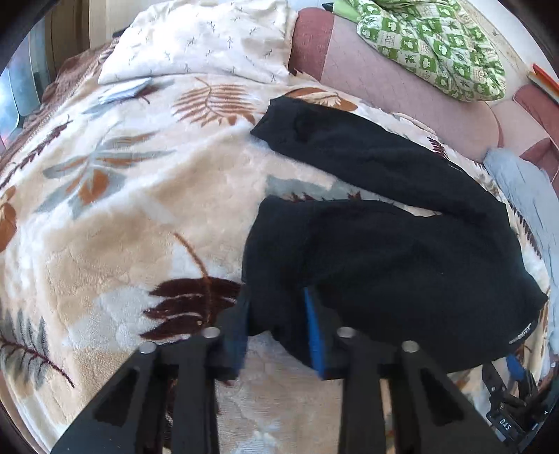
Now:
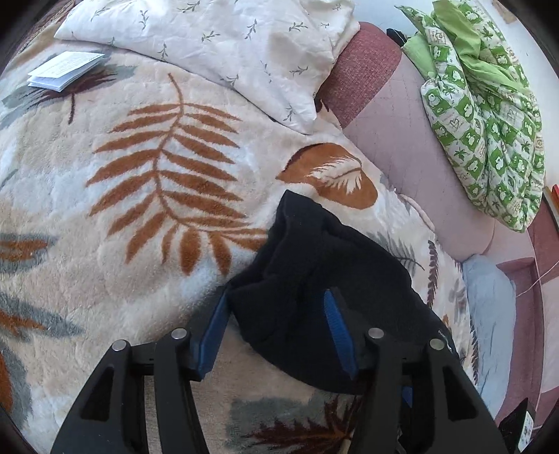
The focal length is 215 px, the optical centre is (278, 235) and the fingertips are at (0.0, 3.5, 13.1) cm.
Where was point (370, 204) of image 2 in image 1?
[351, 110]
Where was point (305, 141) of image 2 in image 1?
[288, 88]
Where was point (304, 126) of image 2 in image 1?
[284, 80]
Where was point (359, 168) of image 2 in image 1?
[336, 95]
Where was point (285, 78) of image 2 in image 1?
[261, 59]
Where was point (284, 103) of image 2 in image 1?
[267, 73]
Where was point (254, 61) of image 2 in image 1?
[239, 57]
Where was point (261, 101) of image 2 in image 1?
[253, 76]
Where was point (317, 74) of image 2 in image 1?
[279, 51]
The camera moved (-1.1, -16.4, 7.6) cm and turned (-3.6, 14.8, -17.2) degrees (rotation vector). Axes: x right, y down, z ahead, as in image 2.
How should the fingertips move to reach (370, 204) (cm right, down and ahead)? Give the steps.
In image 1: (351, 110)
Lens distortion: too large to triangulate
Estimated depth ≈ 25.6 cm
Right of the camera ≈ 11.8 cm
Down from the camera ≈ -4.0 cm
From the fingertips = (right, down, depth) − fingertips = (11.8, -4.0, 25.6) − (0.0, 3.5, 13.1) = (11.8, -7.5, 12.5) cm
Is that point where the fingertips would close? no
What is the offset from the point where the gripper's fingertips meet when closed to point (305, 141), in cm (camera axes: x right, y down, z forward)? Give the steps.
In image 1: (288, 88)
Lens distortion: too large to triangulate
Estimated depth ≈ 22.3 cm
Right of the camera ≈ 3.0 cm
Down from the camera ≈ -10.5 cm
From the fingertips = (right, down, depth) − fingertips = (3.0, -10.5, 22.3) − (0.0, 3.5, 13.1) = (3.0, -14.0, 9.2) cm
Is that point where the fingertips would close? no
